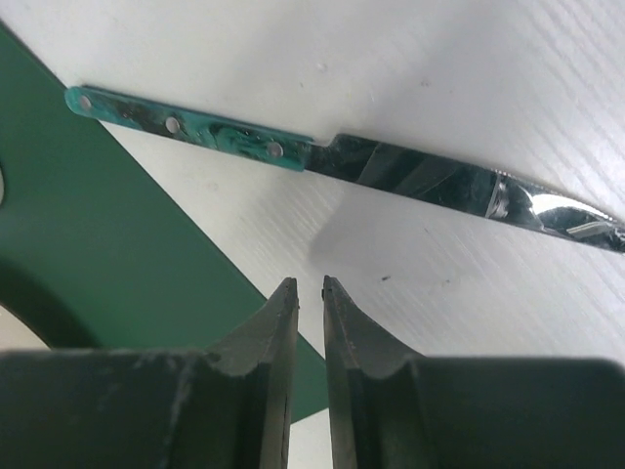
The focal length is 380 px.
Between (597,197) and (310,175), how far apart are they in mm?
96

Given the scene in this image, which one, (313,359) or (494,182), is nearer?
(494,182)

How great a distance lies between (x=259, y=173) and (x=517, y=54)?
0.10 m

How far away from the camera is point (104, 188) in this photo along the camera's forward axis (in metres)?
0.19

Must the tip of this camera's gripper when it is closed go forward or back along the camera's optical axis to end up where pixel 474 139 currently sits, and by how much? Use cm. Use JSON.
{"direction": "back", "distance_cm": 2.6}

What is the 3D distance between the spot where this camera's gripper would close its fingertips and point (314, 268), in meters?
0.02

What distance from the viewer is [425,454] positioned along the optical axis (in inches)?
1.16

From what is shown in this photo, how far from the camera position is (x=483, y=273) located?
0.460ft

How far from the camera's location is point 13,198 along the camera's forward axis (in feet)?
0.72

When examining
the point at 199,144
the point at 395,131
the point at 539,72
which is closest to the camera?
the point at 539,72

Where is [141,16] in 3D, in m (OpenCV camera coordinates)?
(-0.067, -0.086, 0.146)

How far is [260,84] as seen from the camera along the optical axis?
0.461ft

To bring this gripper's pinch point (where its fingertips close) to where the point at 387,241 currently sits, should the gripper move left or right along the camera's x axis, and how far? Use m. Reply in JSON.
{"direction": "right", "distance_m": 0.030}

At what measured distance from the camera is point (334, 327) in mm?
95

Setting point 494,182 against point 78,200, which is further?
point 78,200

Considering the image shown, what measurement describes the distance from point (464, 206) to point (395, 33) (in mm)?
60

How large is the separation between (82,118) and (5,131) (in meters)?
0.06

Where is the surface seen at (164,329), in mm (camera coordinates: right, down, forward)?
(-86, 52, 219)

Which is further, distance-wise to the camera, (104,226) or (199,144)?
(104,226)

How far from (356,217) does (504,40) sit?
0.07 m

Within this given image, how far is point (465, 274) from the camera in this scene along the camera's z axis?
14.3 cm

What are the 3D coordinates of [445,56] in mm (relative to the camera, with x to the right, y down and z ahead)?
(41, -56, 116)

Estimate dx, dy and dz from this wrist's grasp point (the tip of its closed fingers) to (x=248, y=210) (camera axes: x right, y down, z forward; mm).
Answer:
(-27, -30, 16)

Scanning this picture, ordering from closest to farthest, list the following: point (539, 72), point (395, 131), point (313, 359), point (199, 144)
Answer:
point (539, 72) < point (395, 131) < point (199, 144) < point (313, 359)

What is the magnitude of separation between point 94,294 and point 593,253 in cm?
25.1

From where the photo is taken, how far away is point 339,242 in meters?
0.16

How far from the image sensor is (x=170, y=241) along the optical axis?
18.9cm
